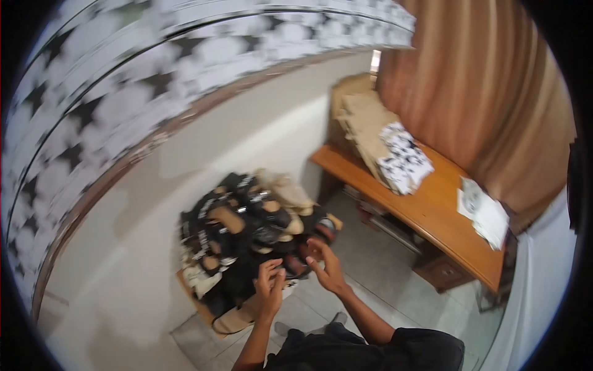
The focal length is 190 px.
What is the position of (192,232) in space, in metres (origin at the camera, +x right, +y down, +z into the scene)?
(-0.378, 0.178, 0.644)

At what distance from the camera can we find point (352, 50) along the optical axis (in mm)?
382

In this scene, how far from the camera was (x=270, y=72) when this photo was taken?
257 mm

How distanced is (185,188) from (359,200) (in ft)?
4.72

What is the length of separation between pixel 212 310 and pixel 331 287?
519 mm

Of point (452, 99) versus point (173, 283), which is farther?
point (452, 99)

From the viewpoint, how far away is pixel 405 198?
0.92m

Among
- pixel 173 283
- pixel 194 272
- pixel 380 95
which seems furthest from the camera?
pixel 380 95

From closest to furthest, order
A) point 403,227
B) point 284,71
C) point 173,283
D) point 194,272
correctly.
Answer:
point 284,71, point 194,272, point 173,283, point 403,227

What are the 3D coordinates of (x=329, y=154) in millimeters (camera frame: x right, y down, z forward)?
(228, -195, 1129)

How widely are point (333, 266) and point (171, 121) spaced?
429 millimetres

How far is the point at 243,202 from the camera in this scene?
0.65 m

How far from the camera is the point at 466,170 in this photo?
3.284 ft

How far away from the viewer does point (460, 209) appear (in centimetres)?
79.2

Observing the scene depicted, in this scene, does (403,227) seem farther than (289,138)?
Yes

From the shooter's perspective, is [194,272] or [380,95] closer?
[194,272]

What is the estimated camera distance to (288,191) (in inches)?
29.43

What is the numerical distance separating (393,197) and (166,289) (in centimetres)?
127.3

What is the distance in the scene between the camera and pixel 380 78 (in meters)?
1.14

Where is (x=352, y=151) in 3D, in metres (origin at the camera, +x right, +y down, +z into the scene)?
(0.347, -0.196, 1.033)

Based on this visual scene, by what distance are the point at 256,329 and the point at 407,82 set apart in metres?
1.48

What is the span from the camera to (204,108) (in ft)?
0.69

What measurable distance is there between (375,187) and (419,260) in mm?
893
